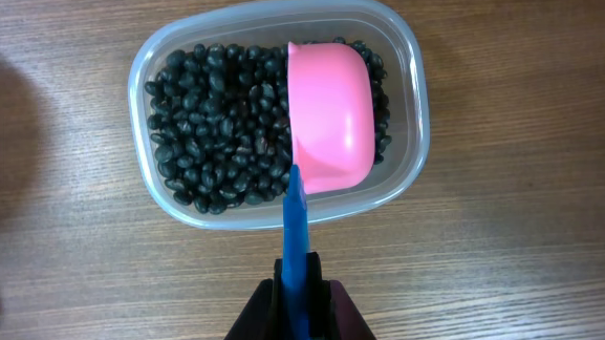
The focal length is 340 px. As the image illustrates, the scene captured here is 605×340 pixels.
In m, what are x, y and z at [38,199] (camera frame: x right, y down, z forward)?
(-0.202, 0.023, 0.257)

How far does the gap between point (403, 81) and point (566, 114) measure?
6.43 inches

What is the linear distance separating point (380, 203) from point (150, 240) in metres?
0.18

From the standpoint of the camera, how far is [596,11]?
0.26 m

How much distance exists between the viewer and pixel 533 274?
0.27 m

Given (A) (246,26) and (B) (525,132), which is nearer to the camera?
(A) (246,26)

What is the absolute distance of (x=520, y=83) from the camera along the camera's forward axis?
259 mm

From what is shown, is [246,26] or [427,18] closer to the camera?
[246,26]

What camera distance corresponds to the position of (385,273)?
10.59 inches

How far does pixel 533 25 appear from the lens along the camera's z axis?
0.26 metres

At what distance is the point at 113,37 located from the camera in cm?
24.8

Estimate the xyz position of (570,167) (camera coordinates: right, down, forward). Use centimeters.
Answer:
(21.2, -0.2, 26.6)

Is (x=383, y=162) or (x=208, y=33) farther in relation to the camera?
(x=383, y=162)

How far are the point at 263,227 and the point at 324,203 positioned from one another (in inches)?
1.47

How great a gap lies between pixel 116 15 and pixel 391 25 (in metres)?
0.20

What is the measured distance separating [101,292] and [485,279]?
30.7cm

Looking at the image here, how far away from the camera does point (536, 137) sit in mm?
263

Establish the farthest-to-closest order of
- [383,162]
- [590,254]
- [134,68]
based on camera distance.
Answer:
[590,254] → [383,162] → [134,68]

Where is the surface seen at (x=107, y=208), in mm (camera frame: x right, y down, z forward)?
(-150, 29, 259)

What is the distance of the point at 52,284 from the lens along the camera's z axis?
0.864 ft

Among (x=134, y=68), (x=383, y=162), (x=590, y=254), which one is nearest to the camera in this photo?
(x=134, y=68)

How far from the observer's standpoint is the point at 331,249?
266 mm

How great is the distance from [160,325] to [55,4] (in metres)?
0.25
